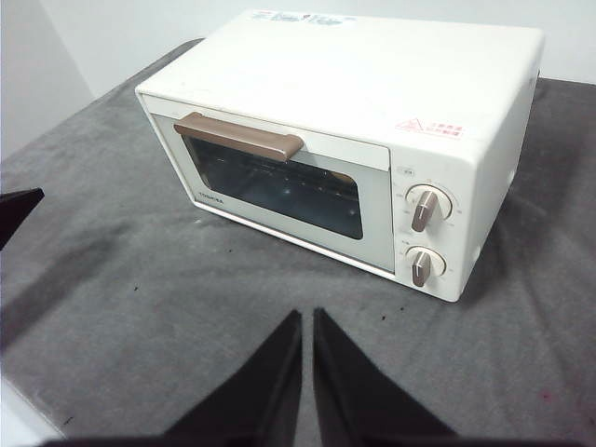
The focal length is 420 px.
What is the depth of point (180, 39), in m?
1.057
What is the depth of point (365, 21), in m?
0.460
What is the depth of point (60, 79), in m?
1.365
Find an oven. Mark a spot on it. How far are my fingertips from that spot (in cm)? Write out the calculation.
Where the fingertips would meet: pixel (308, 323), depth ≈ 12.3 cm
Oven: pixel (354, 130), depth ≈ 32.8 cm
Ahead = object depth − fingertip depth = 32.8 − 12.3 = 20.5 cm
Right of the fingertips ≈ 3.7 cm
Down from the fingertips ≈ -10.1 cm
Distance = √(ahead² + right² + down²) = √(20.5² + 3.7² + (-10.1)²) = 23.2 cm
